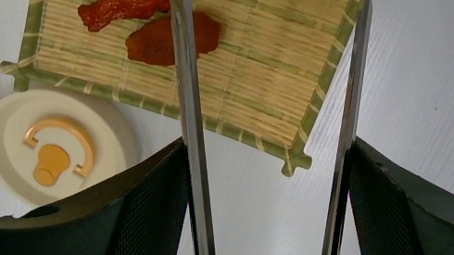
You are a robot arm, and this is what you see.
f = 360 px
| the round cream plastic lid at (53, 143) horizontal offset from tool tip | Left 16.7 centimetres. |
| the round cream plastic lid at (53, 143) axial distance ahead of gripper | 6.5 centimetres. |
